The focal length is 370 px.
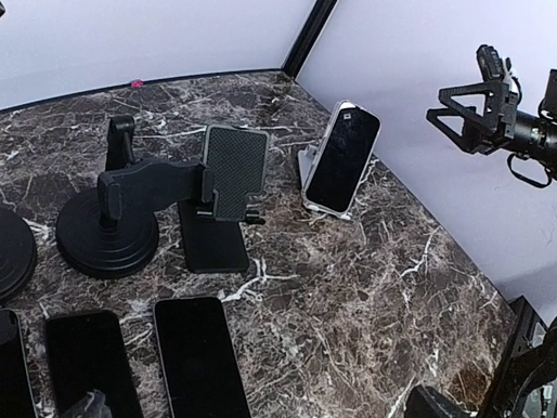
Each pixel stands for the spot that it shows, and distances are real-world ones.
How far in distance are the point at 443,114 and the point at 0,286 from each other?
1.851 ft

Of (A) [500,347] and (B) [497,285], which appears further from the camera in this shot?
(B) [497,285]

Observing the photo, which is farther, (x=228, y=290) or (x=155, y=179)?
(x=228, y=290)

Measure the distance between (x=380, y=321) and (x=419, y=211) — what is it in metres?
0.28

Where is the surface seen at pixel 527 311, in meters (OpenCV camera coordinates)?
(0.501, 0.199, 0.611)

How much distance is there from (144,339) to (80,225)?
132 mm

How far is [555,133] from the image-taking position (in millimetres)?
382

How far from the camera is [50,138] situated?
0.41m

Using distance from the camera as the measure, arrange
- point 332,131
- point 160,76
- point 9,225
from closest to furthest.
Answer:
point 9,225, point 332,131, point 160,76

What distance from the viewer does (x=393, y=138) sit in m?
0.75

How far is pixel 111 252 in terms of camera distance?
1.102 ft

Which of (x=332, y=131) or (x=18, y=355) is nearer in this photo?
(x=18, y=355)

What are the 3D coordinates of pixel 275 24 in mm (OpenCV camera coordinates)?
(-1, -384, 709)

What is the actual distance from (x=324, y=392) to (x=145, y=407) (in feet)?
0.59

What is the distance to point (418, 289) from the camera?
513 millimetres

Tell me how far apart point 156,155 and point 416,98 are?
51.2 centimetres

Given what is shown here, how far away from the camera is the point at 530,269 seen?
2.022ft

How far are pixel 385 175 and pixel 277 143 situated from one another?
221 millimetres

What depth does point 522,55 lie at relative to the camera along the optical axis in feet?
1.71

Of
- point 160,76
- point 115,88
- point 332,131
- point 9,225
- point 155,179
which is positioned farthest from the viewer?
point 160,76

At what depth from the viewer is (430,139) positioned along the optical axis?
2.290ft

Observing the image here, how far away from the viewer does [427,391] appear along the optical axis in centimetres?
8.5

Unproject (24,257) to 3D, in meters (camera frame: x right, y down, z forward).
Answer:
(-0.238, 0.044, 0.291)
